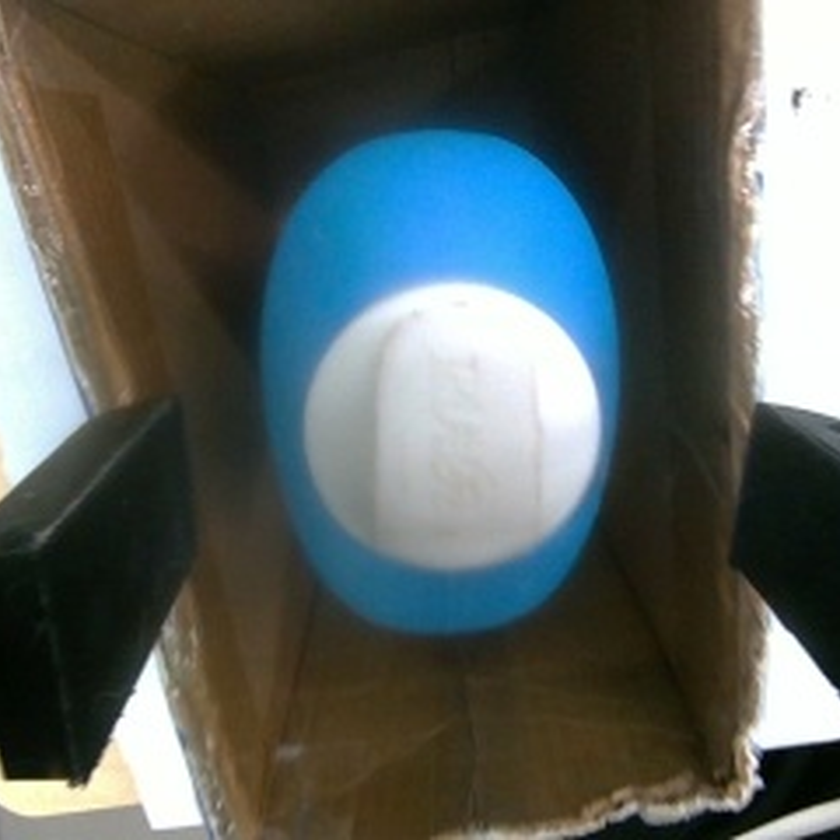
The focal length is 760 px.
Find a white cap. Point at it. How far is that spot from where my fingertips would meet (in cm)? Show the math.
Where the fingertips would meet: at (453, 471), depth: about 11.4 cm
White cap: at (453, 400), depth: about 10.6 cm
Forward = object depth - fingertip depth = 10.6 - 11.4 = -0.8 cm
Right of the fingertips: about -0.1 cm
Down from the fingertips: about -1.0 cm
Total distance = sqrt(forward^2 + right^2 + down^2) = sqrt((-0.8)^2 + (-0.1)^2 + (-1.0)^2) = 1.3 cm
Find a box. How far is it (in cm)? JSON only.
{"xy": [554, 726], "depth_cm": 15.1}
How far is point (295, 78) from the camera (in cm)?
24.1
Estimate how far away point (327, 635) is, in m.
0.198
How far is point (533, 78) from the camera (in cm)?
23.5
